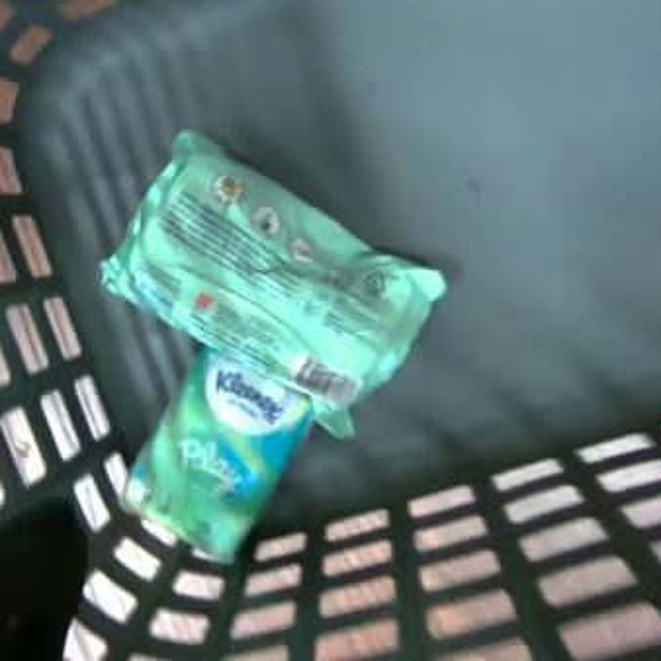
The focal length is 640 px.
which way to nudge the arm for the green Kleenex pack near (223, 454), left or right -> left
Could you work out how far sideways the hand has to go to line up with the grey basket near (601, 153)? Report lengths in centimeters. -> 10.9 right
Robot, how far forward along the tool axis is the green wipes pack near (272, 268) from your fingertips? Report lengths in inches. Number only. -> 6.6
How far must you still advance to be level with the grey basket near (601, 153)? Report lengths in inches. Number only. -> 8.0
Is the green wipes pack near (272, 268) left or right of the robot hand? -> left
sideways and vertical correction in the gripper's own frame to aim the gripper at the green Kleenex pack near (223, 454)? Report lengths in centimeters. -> 4.9 left, 9.2 down
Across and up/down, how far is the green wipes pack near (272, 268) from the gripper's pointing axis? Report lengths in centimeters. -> 3.0 left, 2.6 down
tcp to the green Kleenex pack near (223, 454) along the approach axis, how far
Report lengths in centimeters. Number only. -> 13.3
